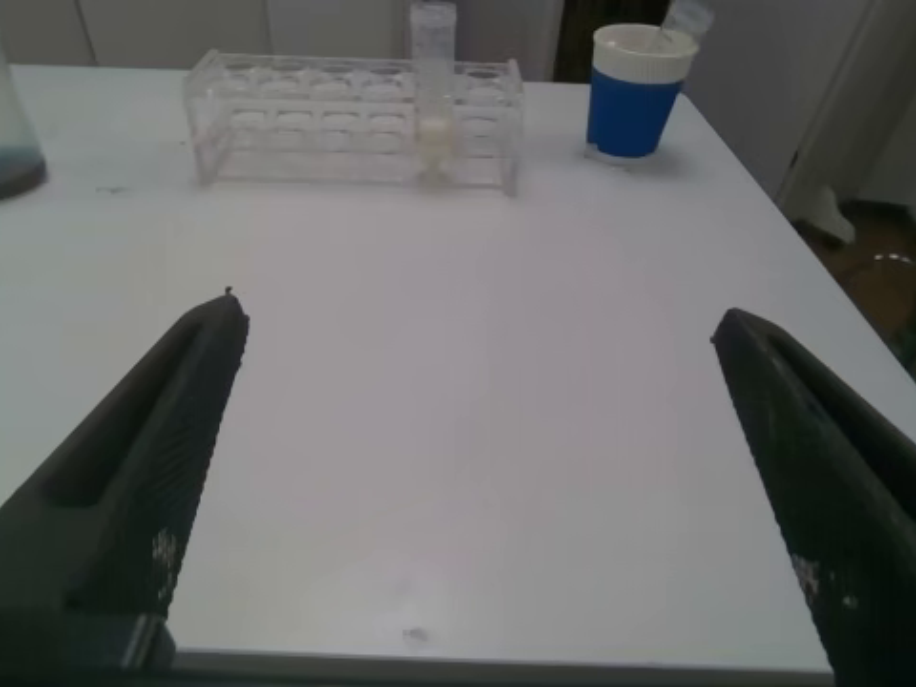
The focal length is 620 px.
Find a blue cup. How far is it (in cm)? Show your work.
Pixel: (644, 54)
Edge pixels: (592, 91), (674, 97)
Apparent span = √((674 - 592)² + (97 - 91)²) = 82 px
Actual span ≈ 6.1 cm
Distance from the camera = focal length · actual span / apparent span = 620 · 6.1 / 82 = 46.1 cm
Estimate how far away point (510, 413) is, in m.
0.300
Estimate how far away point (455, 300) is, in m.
0.366
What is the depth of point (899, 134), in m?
1.641
